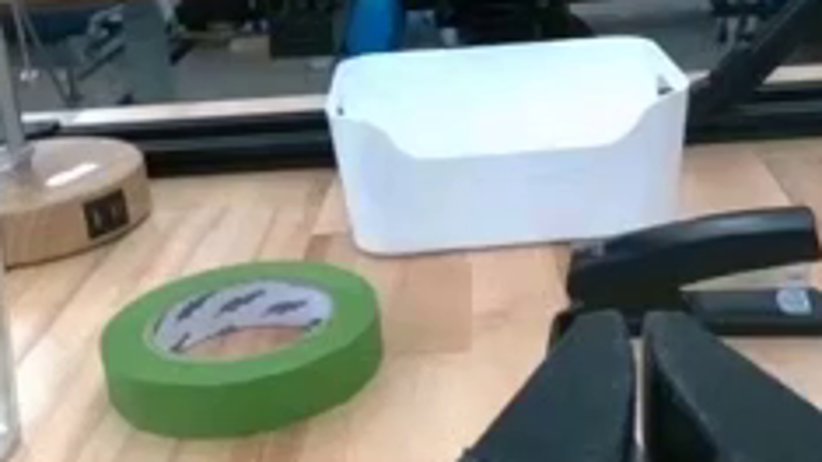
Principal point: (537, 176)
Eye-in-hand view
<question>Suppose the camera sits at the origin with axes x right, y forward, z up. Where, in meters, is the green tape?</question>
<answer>[-0.141, 0.450, -0.087]</answer>
